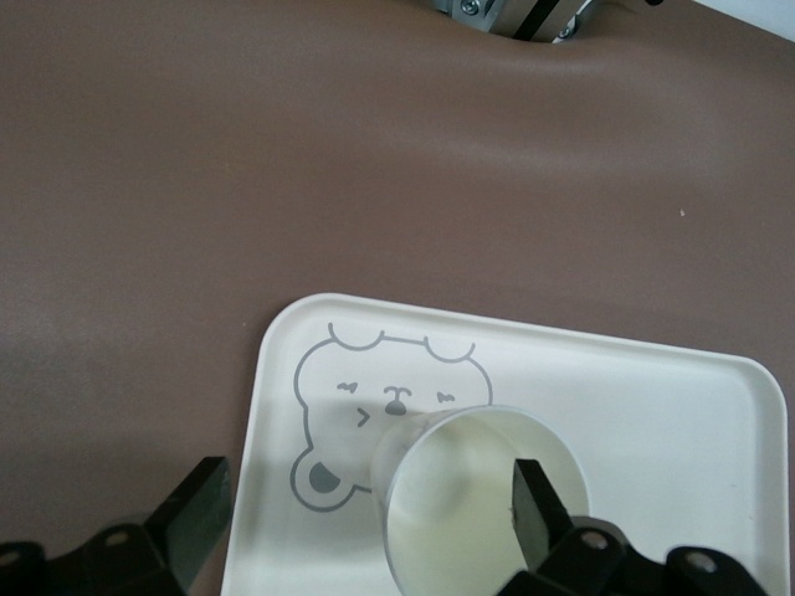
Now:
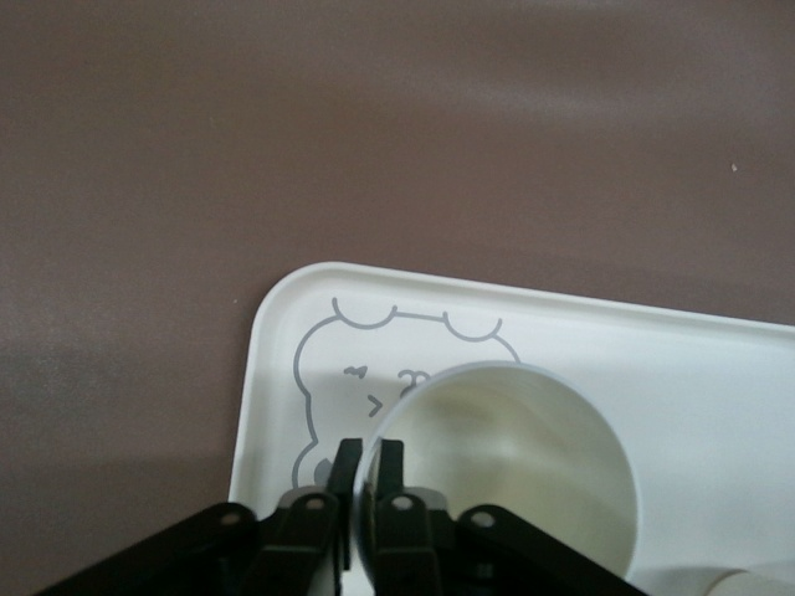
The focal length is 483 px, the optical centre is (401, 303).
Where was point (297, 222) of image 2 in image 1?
[299, 256]
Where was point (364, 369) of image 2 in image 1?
[355, 385]
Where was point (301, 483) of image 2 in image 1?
[298, 483]
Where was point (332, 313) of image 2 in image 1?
[328, 336]
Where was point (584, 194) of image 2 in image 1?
[550, 234]
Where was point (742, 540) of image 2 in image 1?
[676, 538]
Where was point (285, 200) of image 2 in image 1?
[289, 236]
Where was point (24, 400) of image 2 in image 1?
[60, 407]
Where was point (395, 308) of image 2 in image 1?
[383, 333]
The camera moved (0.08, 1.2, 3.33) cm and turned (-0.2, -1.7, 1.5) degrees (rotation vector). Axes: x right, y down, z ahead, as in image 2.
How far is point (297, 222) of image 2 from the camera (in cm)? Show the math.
Same point in image 1: (299, 256)
Lens distortion: small
Corrected for the turn = (299, 256) rotated by (0.2, 1.7, -1.5) degrees = (313, 257)
Disparity in y = 257 - 222 = 35 px
Pixels from centre = 257 - 303 = -46 px
Depth = (focal length * move down - pixels from centre * move ahead) / disparity = (483 * 1.2 - (-46) * 3.33) / 35 = (579.6 - (-153.18)) / 35 = 732.78 / 35 = 20.9 cm
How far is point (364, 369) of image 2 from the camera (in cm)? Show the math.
Same point in image 1: (355, 385)
Lens distortion: small
Corrected for the turn = (355, 385) rotated by (0.2, 1.7, -1.5) degrees = (372, 384)
Disparity in y = 384 - 369 = 15 px
Pixels from centre = 384 - 303 = 81 px
Depth = (focal length * move down - pixels from centre * move ahead) / disparity = (483 * 1.2 - 81 * 3.33) / 15 = (579.6 - 269.73) / 15 = 309.87 / 15 = 20.7 cm
